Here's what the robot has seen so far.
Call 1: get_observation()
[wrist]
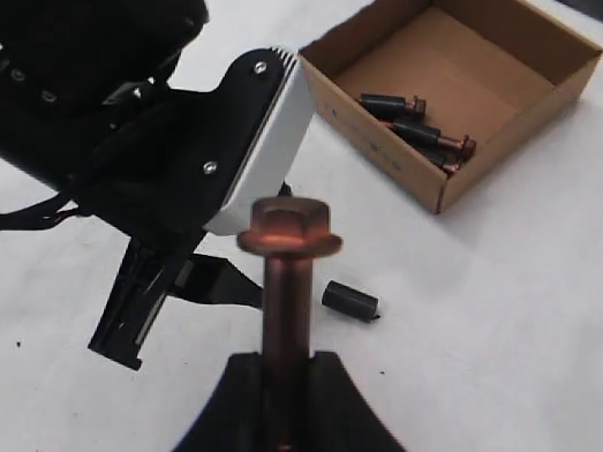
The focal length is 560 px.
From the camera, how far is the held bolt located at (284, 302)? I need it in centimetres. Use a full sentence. The photo places the held bolt located at (284, 302) at a depth of 9.9 centimeters.
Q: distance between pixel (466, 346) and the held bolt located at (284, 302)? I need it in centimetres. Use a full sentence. The Euclidean distance from pixel (466, 346) to the held bolt located at (284, 302) measures 29.0 centimeters.
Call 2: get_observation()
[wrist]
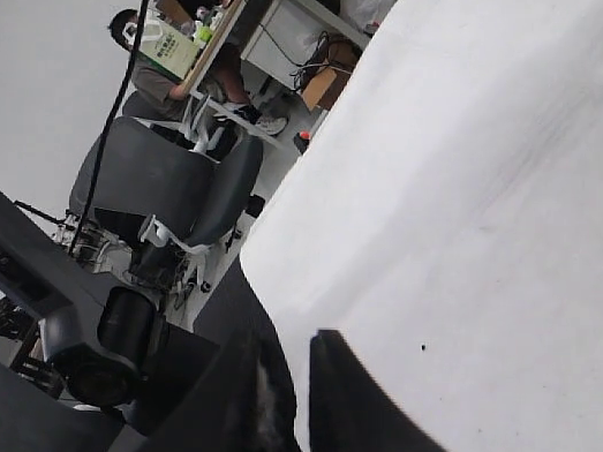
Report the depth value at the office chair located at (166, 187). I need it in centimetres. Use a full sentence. Measured from the camera, the office chair located at (166, 187) is 274.0 centimeters away.
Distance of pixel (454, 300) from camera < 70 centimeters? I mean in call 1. yep
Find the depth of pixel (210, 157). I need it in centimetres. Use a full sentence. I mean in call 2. The depth of pixel (210, 157) is 290.8 centimeters.
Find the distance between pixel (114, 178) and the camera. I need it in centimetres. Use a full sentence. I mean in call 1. Relative to the camera, pixel (114, 178) sits at a depth of 18.5 centimeters.
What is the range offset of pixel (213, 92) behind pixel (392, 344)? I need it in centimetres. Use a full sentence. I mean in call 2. The depth offset of pixel (213, 92) relative to pixel (392, 344) is 275.6 centimeters.
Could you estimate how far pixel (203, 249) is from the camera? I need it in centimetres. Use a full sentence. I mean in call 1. Judging by eye, pixel (203, 249) is 40.2 centimeters from the camera.
